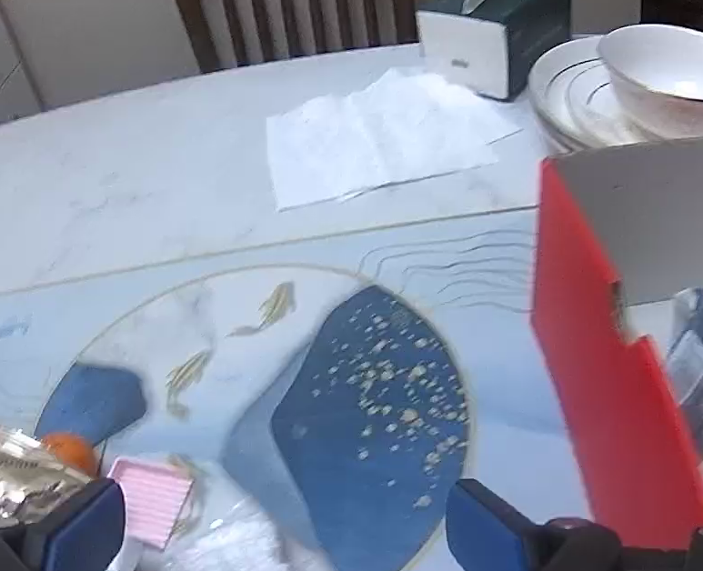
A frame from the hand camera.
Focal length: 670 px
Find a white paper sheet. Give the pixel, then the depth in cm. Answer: column 386, row 139, 53.4 centimetres
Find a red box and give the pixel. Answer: column 604, row 366
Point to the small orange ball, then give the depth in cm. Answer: column 72, row 451, 31.8 centimetres
